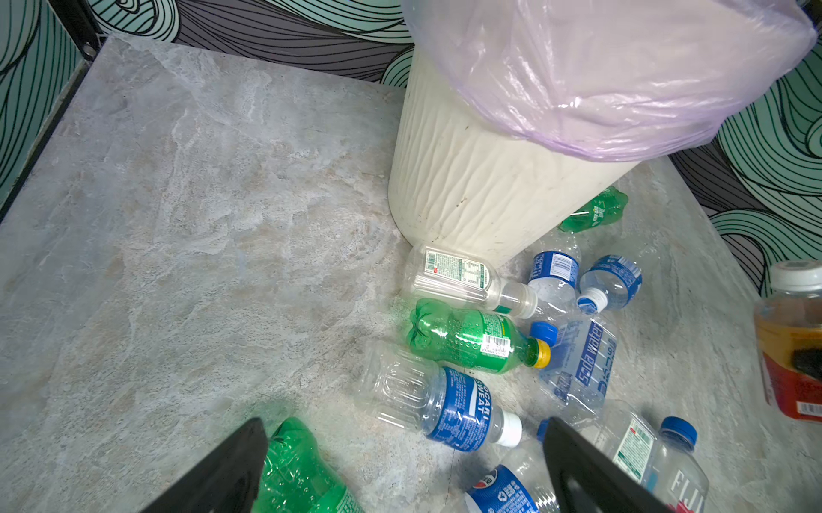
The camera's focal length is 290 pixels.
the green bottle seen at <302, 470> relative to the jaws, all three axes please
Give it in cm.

left 7.6, down 14.1, forward 6.9

